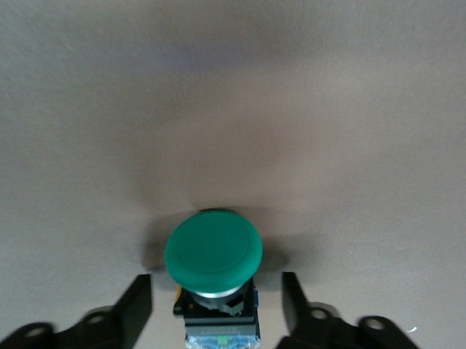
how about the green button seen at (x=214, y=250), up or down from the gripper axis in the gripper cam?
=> In the camera picture, the jaws need to travel toward the green button seen at (x=214, y=250) by going up.
